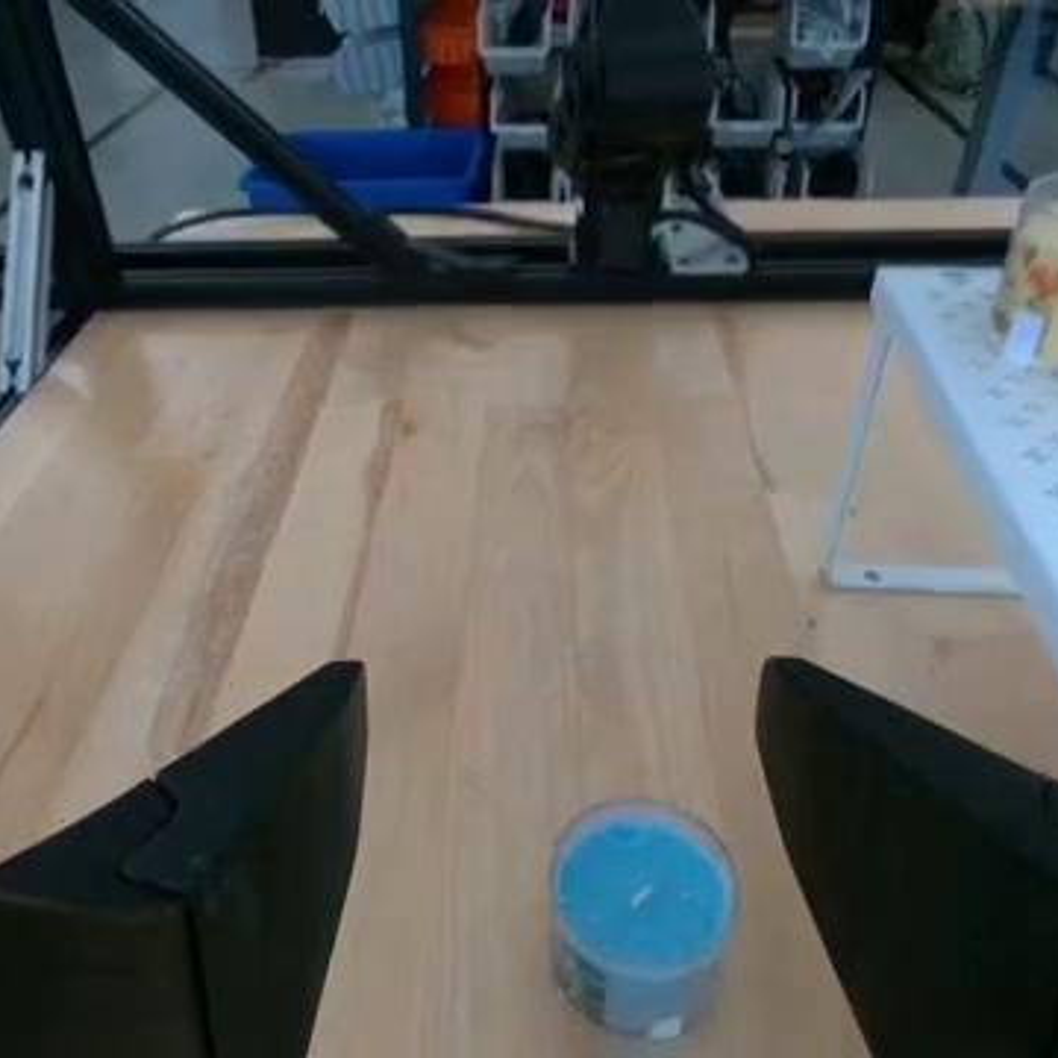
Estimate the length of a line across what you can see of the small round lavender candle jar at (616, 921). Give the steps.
Real size: about 4.7 cm
Edges: (553, 921), (730, 921)
Size in pixels = 730 - 553 = 177 px
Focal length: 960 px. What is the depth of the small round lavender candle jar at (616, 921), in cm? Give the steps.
Distance = focal length * real size / size in pixels = 960 * 4.7 / 177 = 25.5 cm
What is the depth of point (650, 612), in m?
0.402
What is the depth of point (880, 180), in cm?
313.5
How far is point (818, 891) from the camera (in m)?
0.091
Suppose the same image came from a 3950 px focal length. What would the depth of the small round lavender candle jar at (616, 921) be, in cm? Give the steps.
Distance = focal length * real size / size in pixels = 3950 * 4.7 / 177 = 104.9 cm
